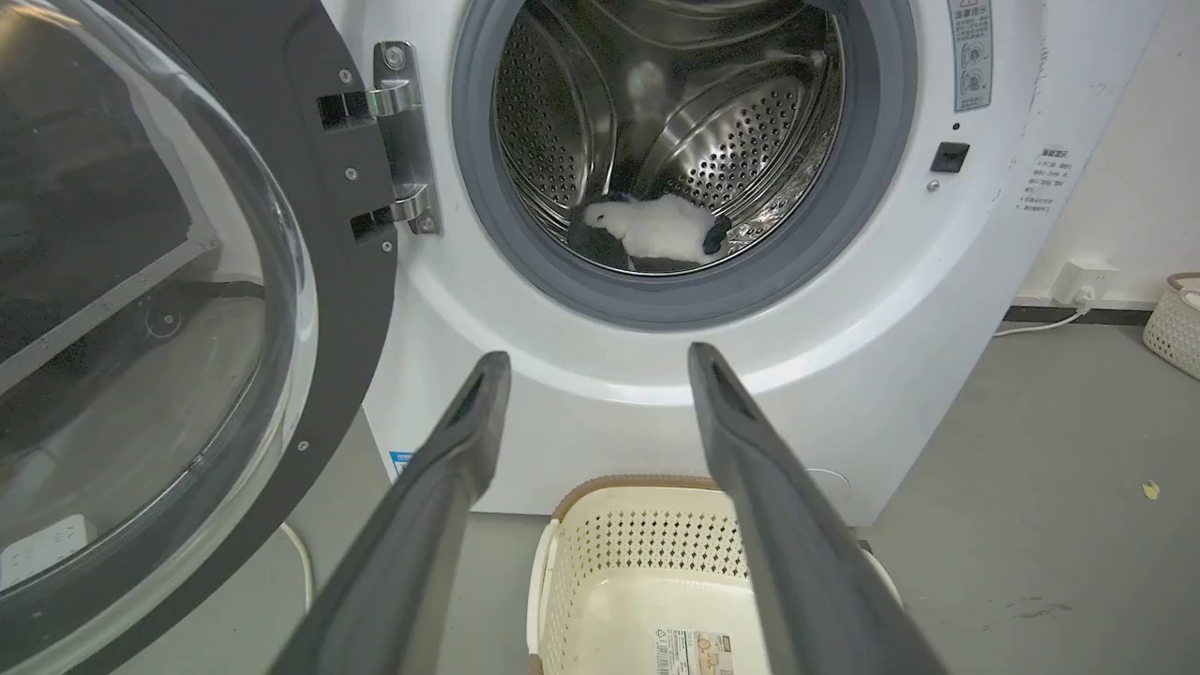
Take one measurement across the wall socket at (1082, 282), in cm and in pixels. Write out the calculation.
Actual size ≈ 10.3 cm
Edges: (1070, 304), (1095, 260)
Apparent size = √((1095 − 1070)² + (304 − 260)²) = 51 px
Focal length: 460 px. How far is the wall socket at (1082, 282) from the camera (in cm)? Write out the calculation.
Distance = focal length × actual size ÷ apparent size = 460 × 10.3 ÷ 51 = 92.9 cm
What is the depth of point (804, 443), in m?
0.49
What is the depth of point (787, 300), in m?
0.42
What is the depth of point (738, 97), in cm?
64.0
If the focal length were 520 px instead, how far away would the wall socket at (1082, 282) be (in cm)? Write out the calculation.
Distance = focal length × actual size ÷ apparent size = 520 × 10.3 ÷ 51 = 105.0 cm
